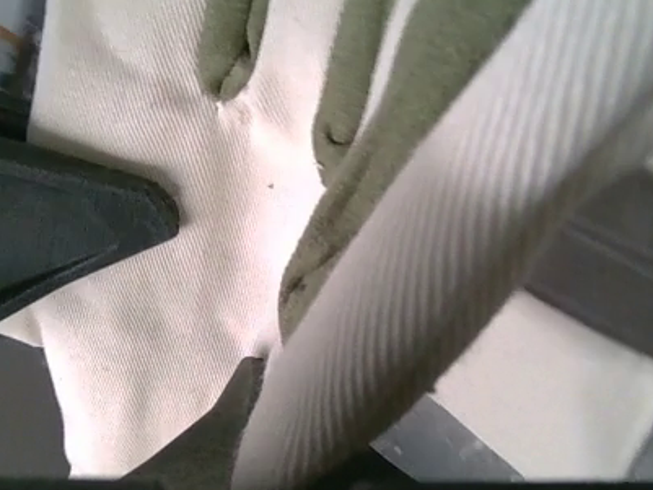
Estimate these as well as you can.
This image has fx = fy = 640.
Measured from the camera, pixel (52, 93) is 114 millimeters away.
The photo places pixel (43, 469) at a depth of 649 millimeters.
The z-distance from the camera to pixel (456, 411) is 360 millimeters.
Between pixel (119, 337) and pixel (510, 375), the one lying at greater depth is pixel (510, 375).
Pixel (119, 337) and pixel (644, 354) sit about 250 millimeters from each other.
The distance from the camera to pixel (644, 354) is 304 millimeters.
From where the picture was taken, pixel (565, 383) is about 322 millimeters away.
From pixel (456, 411) to pixel (52, 93) it is 300 millimeters.
